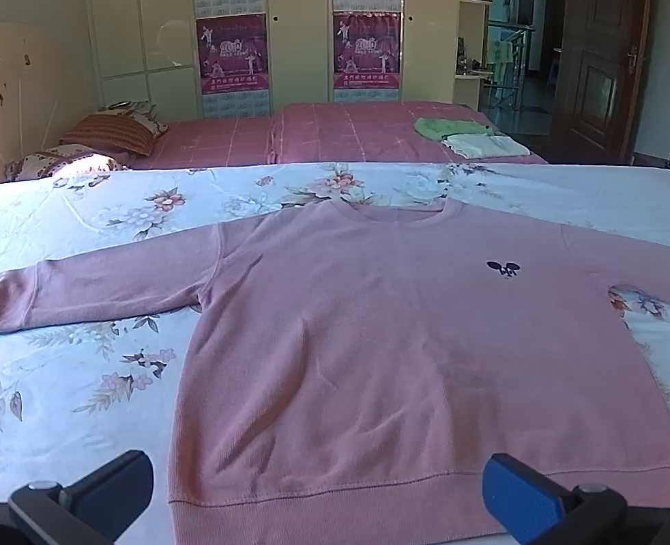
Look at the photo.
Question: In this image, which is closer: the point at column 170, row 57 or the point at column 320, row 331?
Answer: The point at column 320, row 331.

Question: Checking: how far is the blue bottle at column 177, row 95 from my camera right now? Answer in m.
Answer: I don't see any blue bottle in this image.

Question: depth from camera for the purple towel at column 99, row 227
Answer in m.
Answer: I'd need a view that shows the purple towel, and this one doesn't.

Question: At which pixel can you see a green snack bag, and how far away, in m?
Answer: The camera can't see the green snack bag from here.

